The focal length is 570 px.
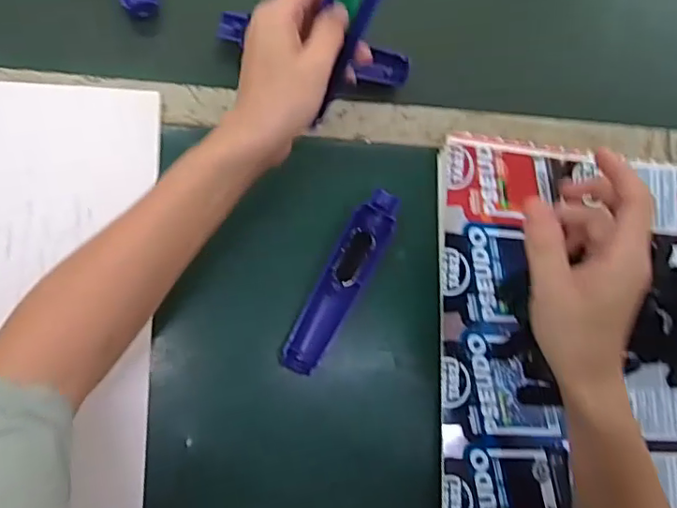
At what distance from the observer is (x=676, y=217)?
1.832 feet

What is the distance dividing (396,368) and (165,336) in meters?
0.198

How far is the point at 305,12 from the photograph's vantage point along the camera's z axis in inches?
15.25

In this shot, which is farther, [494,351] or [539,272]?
[494,351]

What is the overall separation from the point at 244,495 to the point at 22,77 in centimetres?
39.3

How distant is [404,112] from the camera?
52.8 centimetres

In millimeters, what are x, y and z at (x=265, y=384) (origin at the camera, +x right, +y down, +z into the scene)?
(-63, 112, 484)

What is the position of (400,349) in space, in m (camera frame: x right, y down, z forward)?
(0.054, 0.083, 0.495)

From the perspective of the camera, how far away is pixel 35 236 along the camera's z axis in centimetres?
44.7

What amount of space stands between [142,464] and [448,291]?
0.954 ft

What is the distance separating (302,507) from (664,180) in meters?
0.453

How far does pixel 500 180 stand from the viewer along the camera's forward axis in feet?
1.711

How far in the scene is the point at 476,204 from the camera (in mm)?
518

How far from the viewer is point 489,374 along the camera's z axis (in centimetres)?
49.8

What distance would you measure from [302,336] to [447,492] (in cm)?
17.5

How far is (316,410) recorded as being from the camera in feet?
1.601

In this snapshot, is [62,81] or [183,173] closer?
[183,173]

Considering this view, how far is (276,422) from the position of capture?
1.580 ft

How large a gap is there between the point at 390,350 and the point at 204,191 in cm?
21.9

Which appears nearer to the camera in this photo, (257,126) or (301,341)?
(257,126)

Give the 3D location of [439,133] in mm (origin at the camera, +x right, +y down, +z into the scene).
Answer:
(94, -113, 533)
